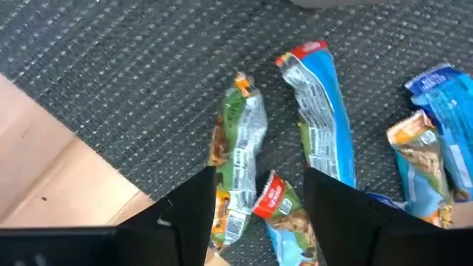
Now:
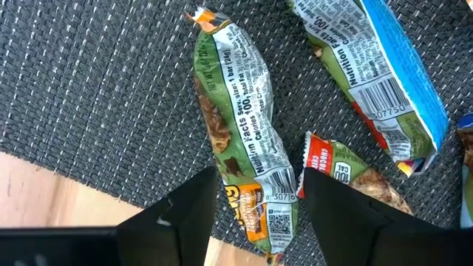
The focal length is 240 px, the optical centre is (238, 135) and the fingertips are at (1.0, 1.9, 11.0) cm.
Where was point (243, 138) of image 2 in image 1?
[234, 164]
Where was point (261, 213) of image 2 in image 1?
[224, 215]
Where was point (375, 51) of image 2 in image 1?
[331, 141]
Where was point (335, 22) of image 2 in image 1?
[317, 116]
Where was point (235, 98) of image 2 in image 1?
[240, 137]
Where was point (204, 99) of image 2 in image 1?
[219, 130]
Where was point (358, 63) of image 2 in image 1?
[320, 143]
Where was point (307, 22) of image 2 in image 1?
[301, 108]
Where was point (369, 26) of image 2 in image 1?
[333, 127]
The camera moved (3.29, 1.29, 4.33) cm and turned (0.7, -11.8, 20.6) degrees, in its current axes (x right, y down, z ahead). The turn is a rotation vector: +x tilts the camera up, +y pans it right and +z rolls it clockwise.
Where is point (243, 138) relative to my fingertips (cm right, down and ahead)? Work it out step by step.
Match in image 1: (234, 164)
Lens distortion: small
Corrected for the turn = (234, 164) rotated by (-0.7, 11.8, -20.6) degrees = (294, 158)
Shift in x = 294 - 243 = 51 px
Pixels from centre = 294 - 238 = 56 px
Depth = (focal length · move right - pixels from centre · move ahead) / shift = (240 · 3.29 - 56 · 4.33) / 51 = (789.6 - 242.48) / 51 = 547.12 / 51 = 10.7 cm
Right of the camera = (x - centre x) · depth / focal length = (243 - 238) · 10.7 / 240 = 0.2 cm
Down from the camera = (y - centre y) · depth / focal length = (138 - 135) · 10.7 / 240 = 0.1 cm
From the fingertips = (right, down, depth) - fingertips = (0.2, 0.1, 10.7) - (1.0, 1.9, 11.0) = (-0.8, -1.8, -0.3) cm
Would the fingertips close on that exact spot? maybe
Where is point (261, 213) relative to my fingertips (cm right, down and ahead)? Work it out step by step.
Match in image 1: (224, 215)
Lens distortion: small
Corrected for the turn = (224, 215) rotated by (-0.7, 11.8, -20.6) degrees = (303, 211)
Shift in x = 303 - 261 = 42 px
Pixels from centre = 303 - 238 = 65 px
Depth = (focal length · move right - pixels from centre · move ahead) / shift = (240 · 3.29 - 65 · 4.33) / 42 = (789.6 - 281.45) / 42 = 508.15 / 42 = 12.1 cm
Right of the camera = (x - centre x) · depth / focal length = (261 - 238) · 12.1 / 240 = 1.2 cm
Down from the camera = (y - centre y) · depth / focal length = (213 - 135) · 12.1 / 240 = 3.9 cm
From the fingertips = (right, down, depth) - fingertips = (1.2, 3.9, 12.1) - (1.0, 1.9, 11.0) = (0.2, 2.0, 1.1) cm
Would the fingertips close on that exact spot? no
